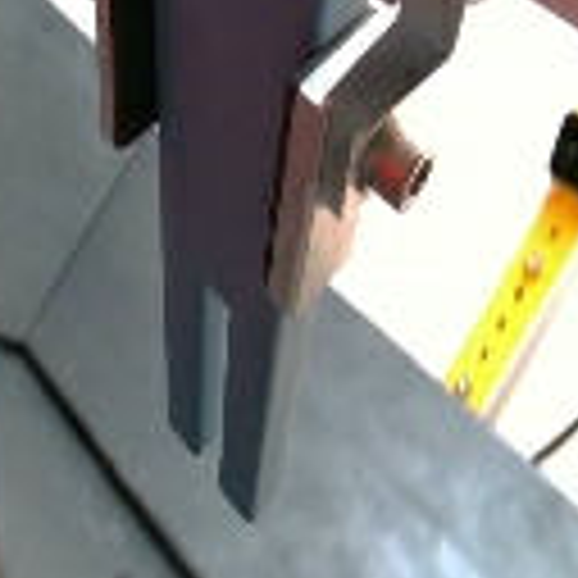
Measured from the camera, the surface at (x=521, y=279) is 54.0 centimetres away.
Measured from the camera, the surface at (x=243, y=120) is 14.6 centimetres away.
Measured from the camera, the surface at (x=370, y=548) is 39.8 centimetres away.
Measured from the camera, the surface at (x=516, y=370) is 55.1 centimetres away.
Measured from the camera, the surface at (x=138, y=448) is 41.3 centimetres away.
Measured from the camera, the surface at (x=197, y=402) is 21.4 centimetres away.
